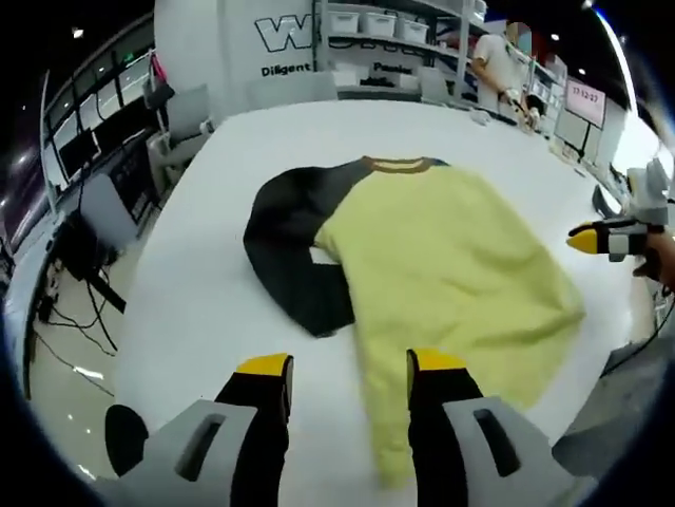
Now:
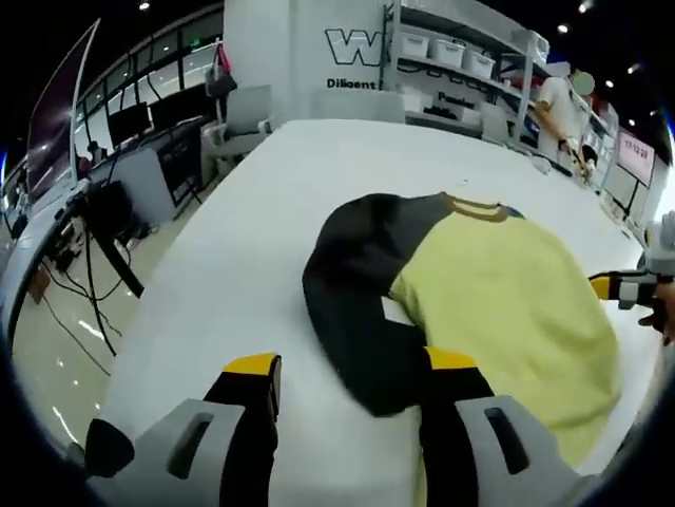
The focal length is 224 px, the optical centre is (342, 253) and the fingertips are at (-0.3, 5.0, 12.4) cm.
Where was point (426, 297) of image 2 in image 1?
[347, 243]
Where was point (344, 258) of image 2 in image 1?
[275, 224]
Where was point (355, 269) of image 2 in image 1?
[284, 230]
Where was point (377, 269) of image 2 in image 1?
[302, 228]
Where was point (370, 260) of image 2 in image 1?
[297, 222]
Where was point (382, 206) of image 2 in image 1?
[304, 178]
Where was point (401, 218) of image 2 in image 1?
[324, 185]
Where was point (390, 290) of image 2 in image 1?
[315, 241]
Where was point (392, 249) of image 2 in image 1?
[316, 211]
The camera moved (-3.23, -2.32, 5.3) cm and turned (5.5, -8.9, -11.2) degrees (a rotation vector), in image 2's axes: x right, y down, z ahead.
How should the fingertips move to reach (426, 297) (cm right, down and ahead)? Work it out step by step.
Match in image 1: (347, 243)
Lens distortion: too large to triangulate
Depth by eye: about 18.2 cm
Right of the camera: about 7.3 cm
Down from the camera: about 3.8 cm
Offset = (right, down, depth) - fingertips = (7.3, 3.8, 18.2) - (-0.3, 5.0, 12.4) = (7.6, -1.2, 5.8) cm
If I closed now, would that point be between the fingertips? no
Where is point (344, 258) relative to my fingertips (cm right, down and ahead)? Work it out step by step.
Match in image 1: (275, 224)
Lens distortion: too large to triangulate
Depth by eye: about 18.7 cm
Right of the camera = (x - centre x) * depth / focal length = (344 - 342) * 18.7 / 224 = 0.2 cm
Down from the camera = (y - centre y) * depth / focal length = (258 - 253) * 18.7 / 224 = 0.4 cm
Offset = (right, down, depth) - fingertips = (0.2, 0.4, 18.7) - (-0.3, 5.0, 12.4) = (0.5, -4.6, 6.3) cm
If I closed now, would that point be between the fingertips? no
